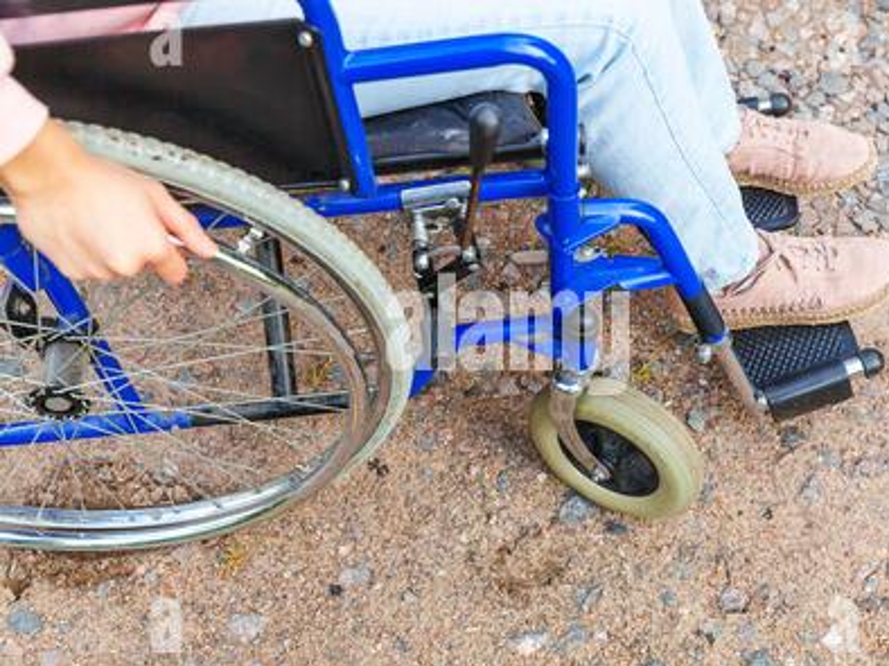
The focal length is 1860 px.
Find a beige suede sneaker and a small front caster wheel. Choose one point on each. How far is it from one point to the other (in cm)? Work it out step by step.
Beige suede sneaker: pixel (813, 283), depth: about 190.2 cm
Small front caster wheel: pixel (626, 452), depth: about 187.3 cm
Gap across the image: about 25.8 cm
Depth gap = 190.2 - 187.3 = 2.9 cm
Distance = sqrt(gap across the image^2 + depth gap^2) = sqrt(25.8^2 + 2.9^2) = 26.0 cm
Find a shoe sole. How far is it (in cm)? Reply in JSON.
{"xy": [806, 317], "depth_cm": 191.5}
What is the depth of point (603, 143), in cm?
165.6
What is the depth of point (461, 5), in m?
1.576
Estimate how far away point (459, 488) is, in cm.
195.9
